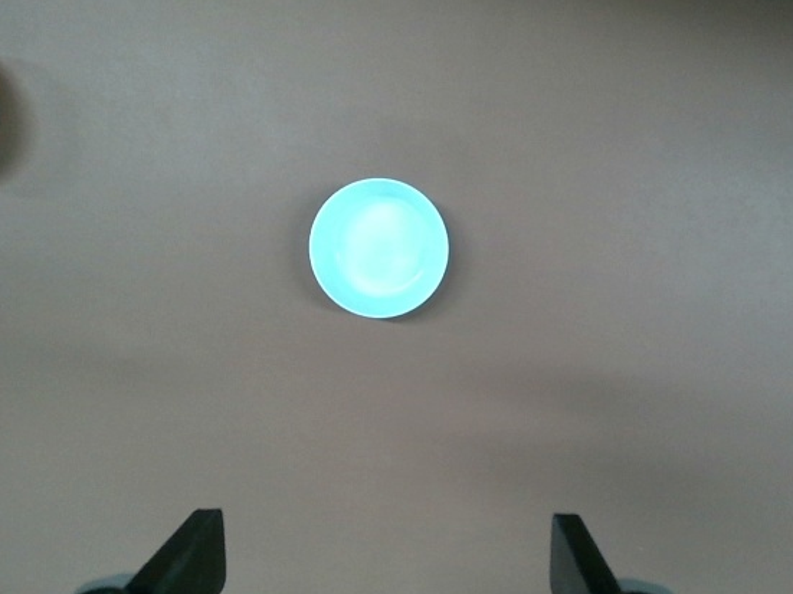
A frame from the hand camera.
Question: Is the blue bowl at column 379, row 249 at a distance of less than 20 cm from the tips of the gripper fingers?
Options: No | Yes
Answer: No

